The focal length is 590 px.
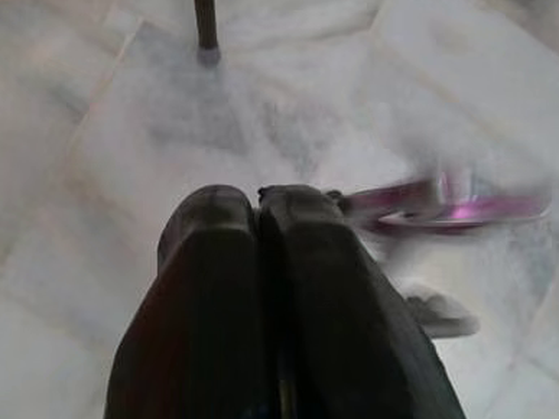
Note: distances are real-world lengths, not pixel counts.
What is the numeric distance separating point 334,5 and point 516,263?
0.37 metres

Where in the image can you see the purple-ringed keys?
[445, 210]

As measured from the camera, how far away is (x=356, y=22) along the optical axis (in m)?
0.70

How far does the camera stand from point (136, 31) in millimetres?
683

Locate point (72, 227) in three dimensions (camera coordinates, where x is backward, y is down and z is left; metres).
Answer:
(-0.657, 0.021, 0.240)

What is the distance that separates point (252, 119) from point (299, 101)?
0.06 m

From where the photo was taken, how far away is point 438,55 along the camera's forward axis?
2.291ft

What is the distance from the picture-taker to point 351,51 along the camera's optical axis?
694 millimetres

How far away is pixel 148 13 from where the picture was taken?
68.6 cm

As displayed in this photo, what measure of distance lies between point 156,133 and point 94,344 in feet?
0.82

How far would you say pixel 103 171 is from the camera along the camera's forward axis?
26.22 inches

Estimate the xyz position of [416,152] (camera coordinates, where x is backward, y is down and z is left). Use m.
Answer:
(-0.686, -0.067, -0.157)

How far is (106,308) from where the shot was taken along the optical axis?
0.65 meters

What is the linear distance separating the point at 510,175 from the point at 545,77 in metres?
0.13

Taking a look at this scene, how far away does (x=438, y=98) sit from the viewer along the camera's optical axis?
0.69 meters
